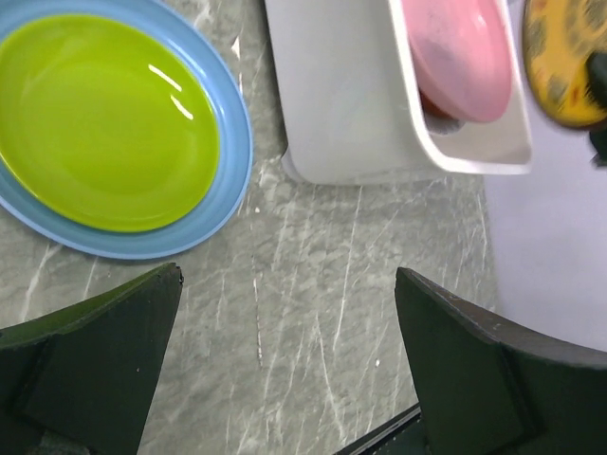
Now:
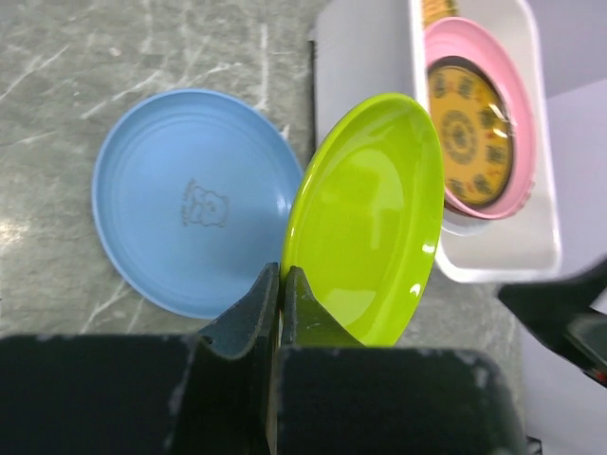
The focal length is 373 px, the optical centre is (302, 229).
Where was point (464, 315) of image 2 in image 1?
[441, 234]
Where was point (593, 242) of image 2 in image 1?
[552, 149]
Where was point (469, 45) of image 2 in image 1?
out of view
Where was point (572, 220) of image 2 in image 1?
[531, 131]
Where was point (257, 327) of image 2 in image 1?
on the gripper
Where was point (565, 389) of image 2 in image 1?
[536, 293]
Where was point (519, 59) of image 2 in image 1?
out of view
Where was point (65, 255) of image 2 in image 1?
out of view
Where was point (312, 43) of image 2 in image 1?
out of view
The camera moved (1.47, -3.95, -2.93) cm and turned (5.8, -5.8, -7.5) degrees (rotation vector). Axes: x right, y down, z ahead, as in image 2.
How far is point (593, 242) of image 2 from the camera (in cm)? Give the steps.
Same point in image 1: (552, 149)
Lens distortion: small
Corrected for the turn = (552, 149) rotated by (-5.8, 5.8, 7.5) degrees = (614, 221)
Disparity in x = 614 - 593 = 21 px
Pixels from centre = 614 - 302 = 312 px
Depth = (focal length × move right - pixels from centre × move ahead) / disparity = (373 × 1.47 - 312 × (-2.93)) / 21 = (548.31 - (-914.16)) / 21 = 1462.47 / 21 = 69.6 cm
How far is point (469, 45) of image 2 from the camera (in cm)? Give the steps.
Same point in image 1: out of view, so can't triangulate
Estimated depth ≈ 37.4 cm
